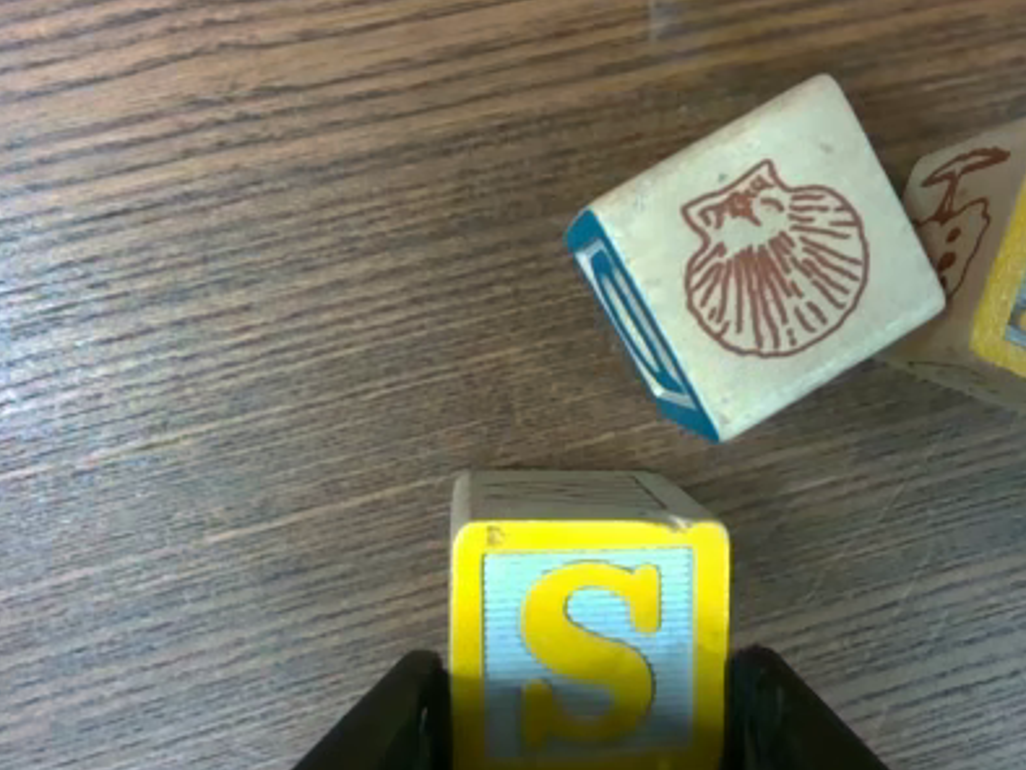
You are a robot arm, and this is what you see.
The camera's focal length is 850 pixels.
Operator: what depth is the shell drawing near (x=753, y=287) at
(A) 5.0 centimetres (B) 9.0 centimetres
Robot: (B)
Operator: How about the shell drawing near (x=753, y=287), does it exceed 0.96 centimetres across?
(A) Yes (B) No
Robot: (A)
